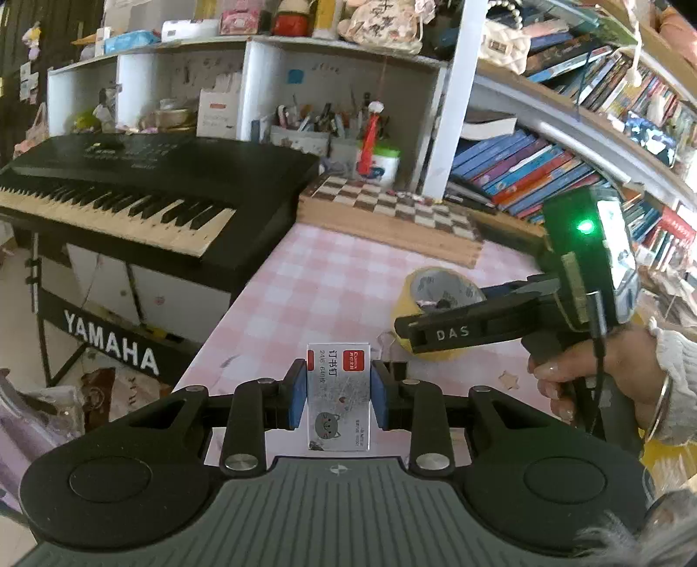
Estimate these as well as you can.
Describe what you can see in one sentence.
My gripper is holding a small box over a cloth-covered desk in a cluttered room, with shelves of books and supplies behind it and a person's hand holding another gripper device on the right.
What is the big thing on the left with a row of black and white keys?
An electronic keyboard
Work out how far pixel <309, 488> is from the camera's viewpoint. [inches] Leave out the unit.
2
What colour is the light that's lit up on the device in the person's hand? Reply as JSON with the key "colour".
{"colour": "green"}
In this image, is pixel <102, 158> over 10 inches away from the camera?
Yes
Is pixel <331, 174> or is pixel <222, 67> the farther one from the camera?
pixel <222, 67>
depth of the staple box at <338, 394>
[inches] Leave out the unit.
5
